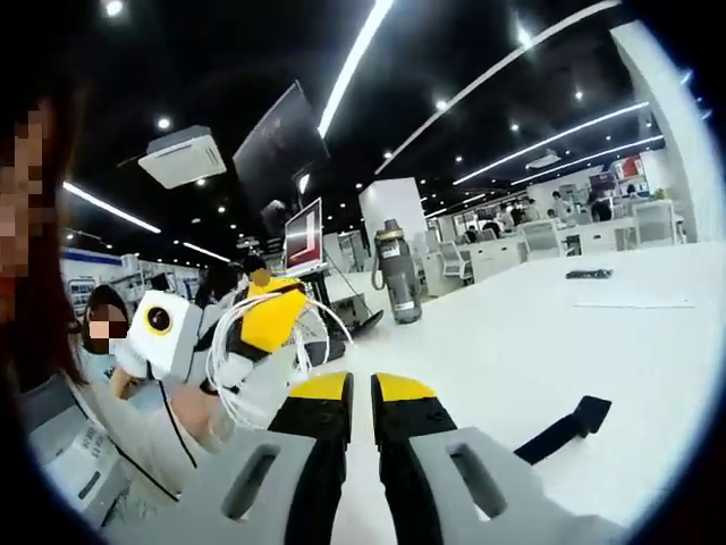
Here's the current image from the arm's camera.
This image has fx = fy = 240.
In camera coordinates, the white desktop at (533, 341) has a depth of 28 cm.
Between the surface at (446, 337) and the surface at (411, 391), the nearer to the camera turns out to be the surface at (411, 391).
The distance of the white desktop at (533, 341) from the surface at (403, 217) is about 462 cm.
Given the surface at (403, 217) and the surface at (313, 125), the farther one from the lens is the surface at (403, 217).
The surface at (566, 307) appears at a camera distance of 33 cm.
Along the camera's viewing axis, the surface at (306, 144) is 73 cm out.
